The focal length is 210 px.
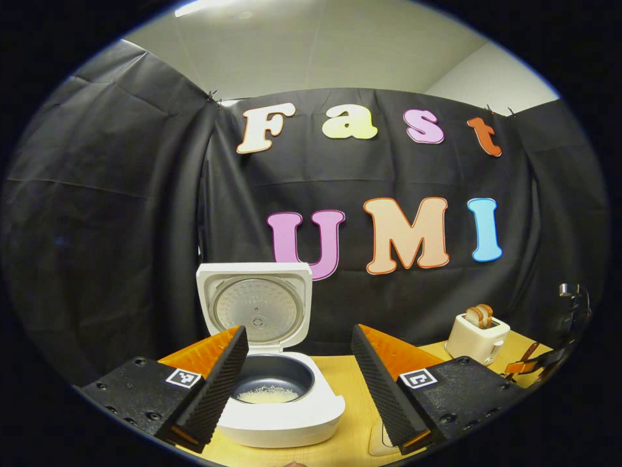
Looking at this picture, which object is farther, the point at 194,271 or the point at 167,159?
the point at 194,271

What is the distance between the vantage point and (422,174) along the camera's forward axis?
26.40 inches

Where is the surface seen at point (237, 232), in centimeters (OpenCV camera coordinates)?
(-29.9, -0.5, 80.6)

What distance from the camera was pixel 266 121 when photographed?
33.26 inches

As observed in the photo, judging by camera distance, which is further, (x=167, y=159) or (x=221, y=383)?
(x=167, y=159)

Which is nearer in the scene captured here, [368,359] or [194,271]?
[368,359]

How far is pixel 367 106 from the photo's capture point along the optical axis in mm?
732

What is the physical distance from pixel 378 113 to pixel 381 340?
0.933 m

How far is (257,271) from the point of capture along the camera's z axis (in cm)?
36.9

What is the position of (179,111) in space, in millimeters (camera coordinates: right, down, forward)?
(-536, -580, 586)

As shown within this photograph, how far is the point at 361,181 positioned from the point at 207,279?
0.612m

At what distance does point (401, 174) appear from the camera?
68.6 cm

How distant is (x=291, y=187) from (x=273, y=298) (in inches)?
20.23

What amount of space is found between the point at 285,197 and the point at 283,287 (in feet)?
1.563

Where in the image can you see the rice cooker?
(276, 405)

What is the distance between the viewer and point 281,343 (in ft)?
1.405

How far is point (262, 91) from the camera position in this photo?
899 mm

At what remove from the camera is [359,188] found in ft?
2.341
